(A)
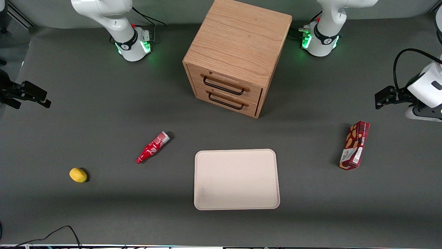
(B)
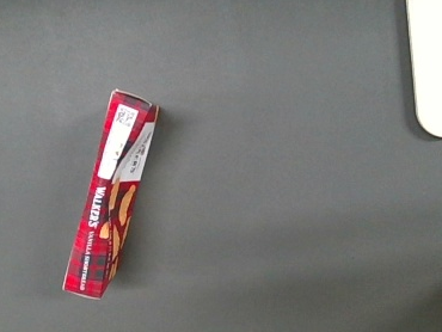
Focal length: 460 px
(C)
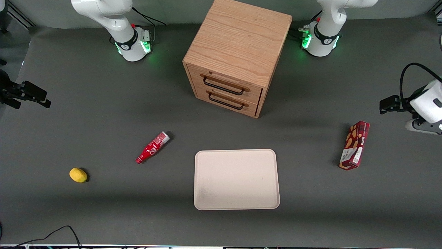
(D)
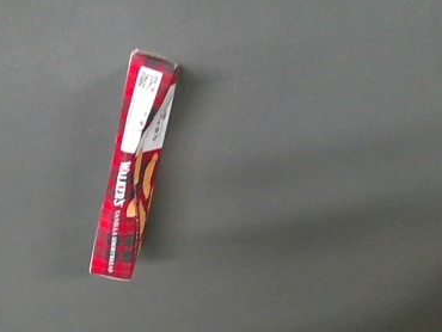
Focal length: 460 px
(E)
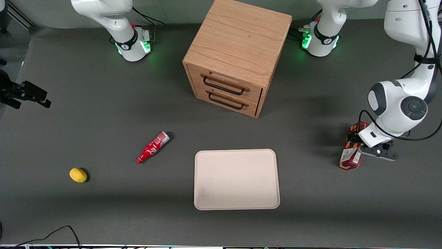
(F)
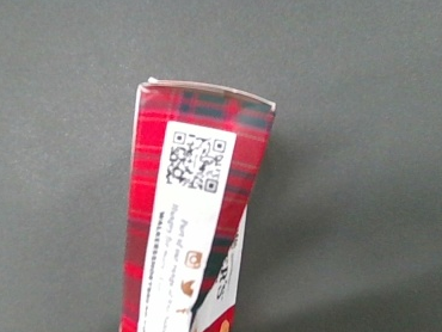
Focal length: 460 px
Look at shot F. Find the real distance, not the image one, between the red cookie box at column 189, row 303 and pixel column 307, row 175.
About 4.9 inches, straight-line.
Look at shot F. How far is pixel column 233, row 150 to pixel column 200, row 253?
I get 1.2 inches.
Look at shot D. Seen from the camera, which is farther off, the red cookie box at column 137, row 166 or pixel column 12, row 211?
Pixel column 12, row 211.
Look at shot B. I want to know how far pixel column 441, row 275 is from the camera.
The depth is 23.0 inches.
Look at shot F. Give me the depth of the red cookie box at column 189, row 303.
Looks like 5.0 inches.
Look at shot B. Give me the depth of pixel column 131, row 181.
Its depth is about 20.8 inches.
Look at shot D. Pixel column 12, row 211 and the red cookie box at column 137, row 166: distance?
Looks like 7.3 inches.
